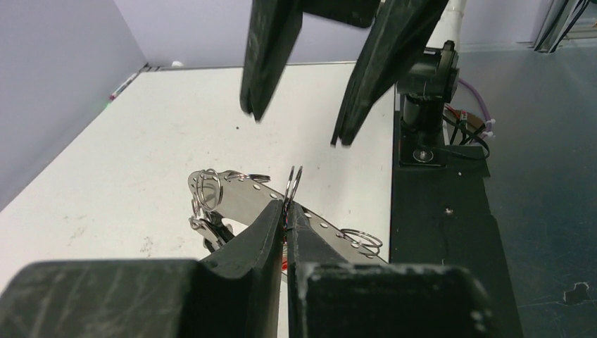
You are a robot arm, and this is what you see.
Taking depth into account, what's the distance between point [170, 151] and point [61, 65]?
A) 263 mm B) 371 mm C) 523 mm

B) 371 mm

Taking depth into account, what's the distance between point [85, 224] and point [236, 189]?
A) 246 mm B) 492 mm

B) 492 mm

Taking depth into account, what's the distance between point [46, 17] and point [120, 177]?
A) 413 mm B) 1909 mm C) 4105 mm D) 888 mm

A) 413 mm

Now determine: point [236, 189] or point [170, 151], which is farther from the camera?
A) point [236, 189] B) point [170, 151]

B) point [170, 151]

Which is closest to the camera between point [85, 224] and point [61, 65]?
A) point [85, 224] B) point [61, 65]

A) point [85, 224]

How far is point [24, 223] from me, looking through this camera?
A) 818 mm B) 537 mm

B) 537 mm

